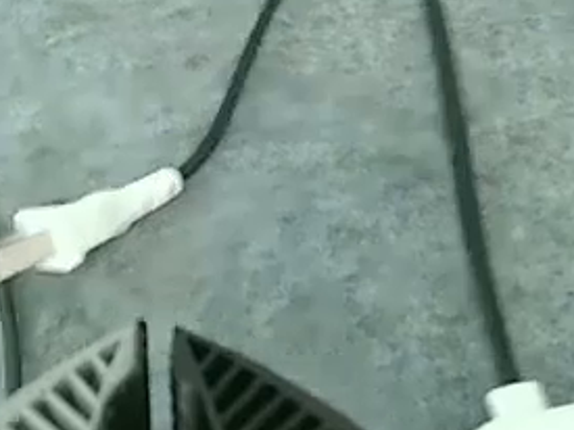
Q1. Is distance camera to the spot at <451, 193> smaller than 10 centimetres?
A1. no

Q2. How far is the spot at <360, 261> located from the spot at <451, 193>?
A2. Just about 3.2 centimetres.

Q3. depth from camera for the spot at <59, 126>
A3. I'd estimate 24.4 centimetres.

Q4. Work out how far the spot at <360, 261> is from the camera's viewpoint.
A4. The camera is 23.5 centimetres from the spot at <360, 261>.

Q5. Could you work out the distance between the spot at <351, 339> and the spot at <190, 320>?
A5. roughly 3.8 centimetres

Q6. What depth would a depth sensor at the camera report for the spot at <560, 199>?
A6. Roughly 24.8 centimetres.

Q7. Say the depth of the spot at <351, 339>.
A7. The depth is 22.5 centimetres.

